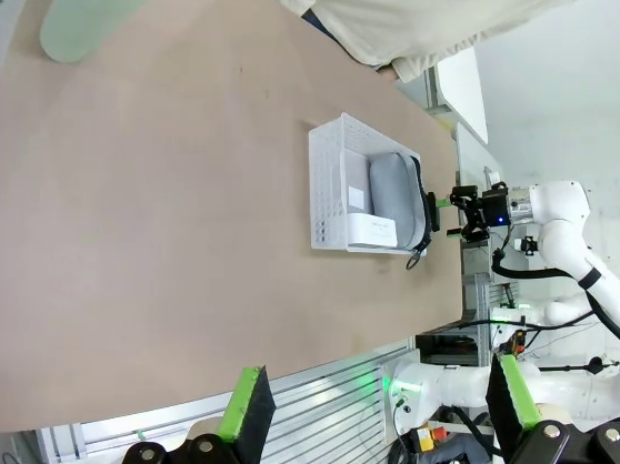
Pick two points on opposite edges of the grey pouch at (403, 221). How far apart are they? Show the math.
True span ≈ 22.3 cm
Opposite edges: (392, 154), (411, 268)
Span in the image = √((411 − 392)² + (268 − 154)²) = 116 px
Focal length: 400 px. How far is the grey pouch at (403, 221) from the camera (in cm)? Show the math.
Depth = focal length × true span / span in the image = 400 × 22.3 / 116 = 76.9 cm
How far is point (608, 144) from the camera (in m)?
2.958
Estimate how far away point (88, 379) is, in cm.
32.2
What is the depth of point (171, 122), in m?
0.426
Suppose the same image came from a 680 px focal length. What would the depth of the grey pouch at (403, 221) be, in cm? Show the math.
Depth = focal length × true span / span in the image = 680 × 22.3 / 116 = 130.7 cm
